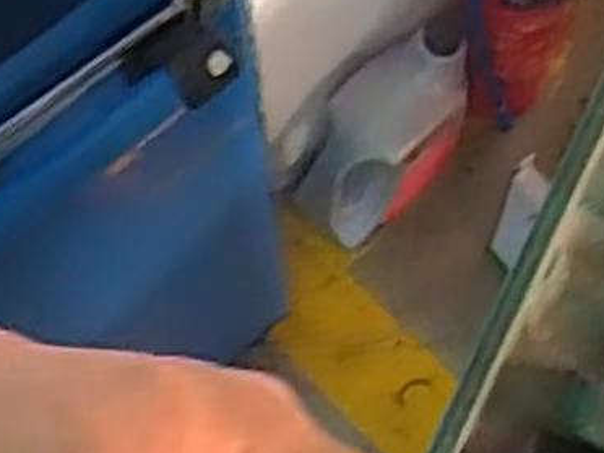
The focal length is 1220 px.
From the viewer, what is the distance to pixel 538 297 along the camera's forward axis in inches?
19.31

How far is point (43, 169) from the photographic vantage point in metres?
0.689

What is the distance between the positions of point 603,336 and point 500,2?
925 millimetres

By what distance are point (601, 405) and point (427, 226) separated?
114.5 cm

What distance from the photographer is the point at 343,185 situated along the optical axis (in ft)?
4.794

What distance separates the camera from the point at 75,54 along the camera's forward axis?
27.53 inches

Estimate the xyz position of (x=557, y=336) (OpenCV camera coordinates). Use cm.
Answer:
(10.8, 4.7, 50.8)

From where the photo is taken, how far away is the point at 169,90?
0.669 m

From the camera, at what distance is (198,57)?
666 millimetres

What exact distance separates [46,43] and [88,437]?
1.469 feet

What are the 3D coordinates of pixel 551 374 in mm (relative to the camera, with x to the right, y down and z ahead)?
(102, 61, 493)

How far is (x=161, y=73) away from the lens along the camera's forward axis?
2.167 ft

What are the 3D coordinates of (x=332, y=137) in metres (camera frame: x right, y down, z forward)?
(0.035, -0.103, 1.407)

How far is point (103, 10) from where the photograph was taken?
2.276ft

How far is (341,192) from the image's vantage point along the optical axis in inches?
58.08
